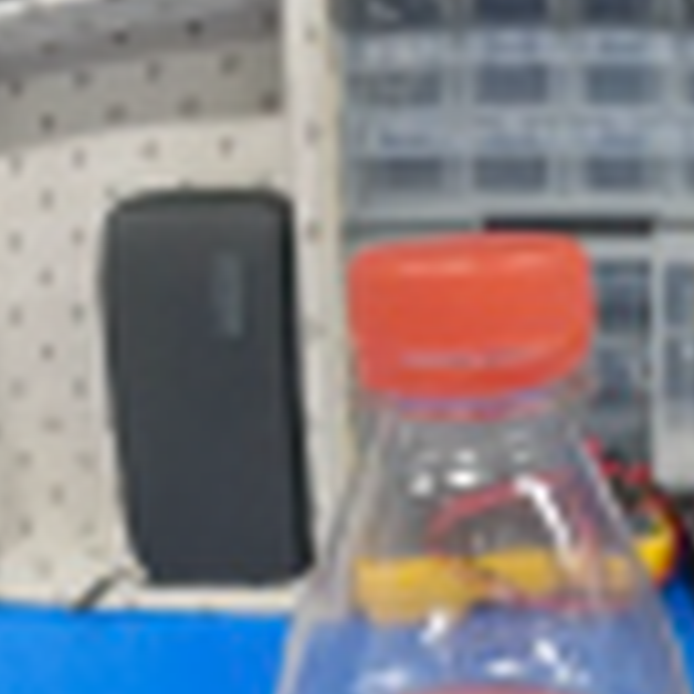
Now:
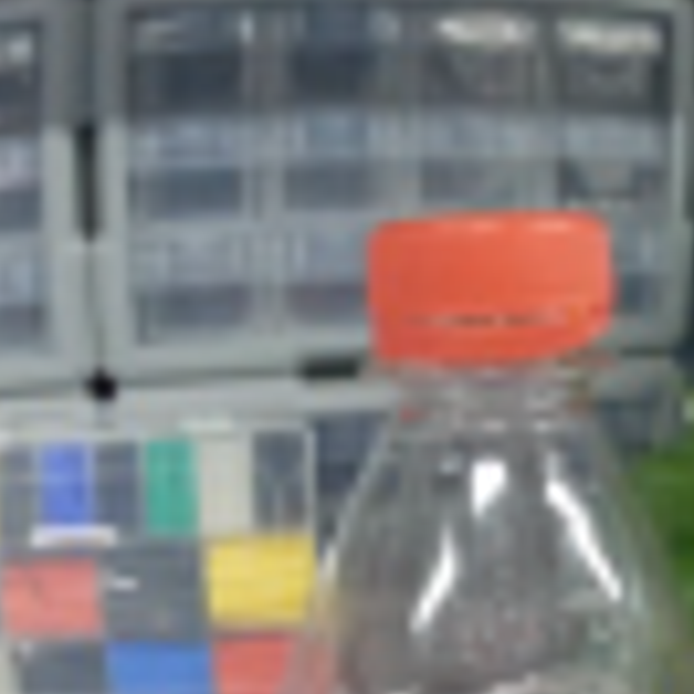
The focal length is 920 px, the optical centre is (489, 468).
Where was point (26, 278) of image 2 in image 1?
out of view
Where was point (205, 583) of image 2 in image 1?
out of view
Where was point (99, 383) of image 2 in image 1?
out of view
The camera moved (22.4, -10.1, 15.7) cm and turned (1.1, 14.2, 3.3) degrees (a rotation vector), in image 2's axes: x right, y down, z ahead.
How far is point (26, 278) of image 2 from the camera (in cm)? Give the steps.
In image 1: out of view, so can't triangulate
Estimated depth ~ 36.3 cm
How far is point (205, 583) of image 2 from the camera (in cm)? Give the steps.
In image 1: out of view, so can't triangulate
Estimated depth ~ 37.4 cm
